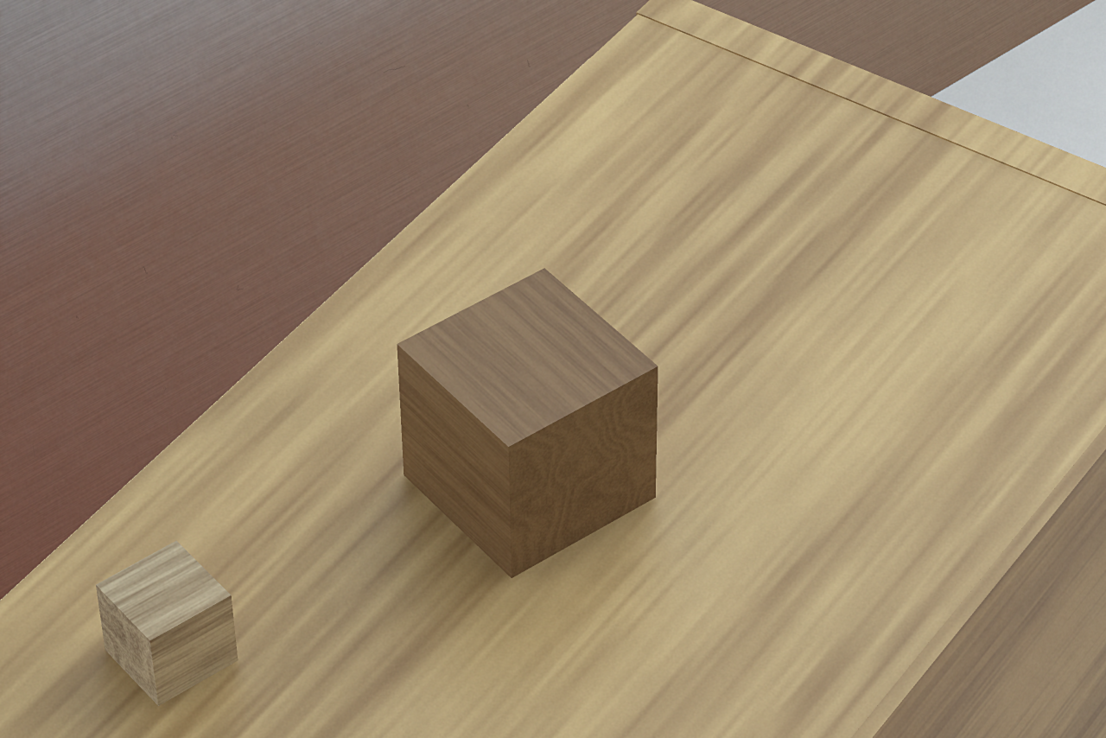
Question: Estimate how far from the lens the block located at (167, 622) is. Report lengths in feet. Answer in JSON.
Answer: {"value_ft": 2.6}

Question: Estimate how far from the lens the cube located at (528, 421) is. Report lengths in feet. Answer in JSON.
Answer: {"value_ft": 2.7}

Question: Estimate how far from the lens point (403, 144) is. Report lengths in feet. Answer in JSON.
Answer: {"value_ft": 4.8}

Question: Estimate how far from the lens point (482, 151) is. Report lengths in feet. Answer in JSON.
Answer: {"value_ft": 4.9}

